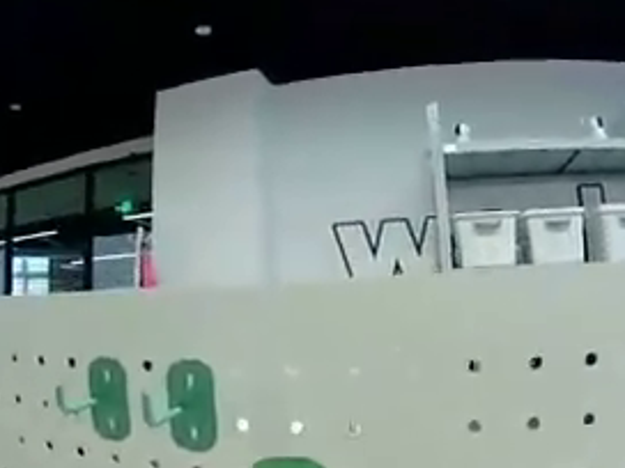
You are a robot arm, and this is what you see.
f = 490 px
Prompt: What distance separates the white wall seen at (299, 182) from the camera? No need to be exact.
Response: 2.9m.

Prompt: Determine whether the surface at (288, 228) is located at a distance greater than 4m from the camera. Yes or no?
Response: No.

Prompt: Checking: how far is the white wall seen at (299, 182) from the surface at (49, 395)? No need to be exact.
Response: 2.7m.

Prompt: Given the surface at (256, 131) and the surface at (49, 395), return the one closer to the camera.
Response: The surface at (49, 395).

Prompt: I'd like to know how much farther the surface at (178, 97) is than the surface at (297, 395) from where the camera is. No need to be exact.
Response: 2.8m.

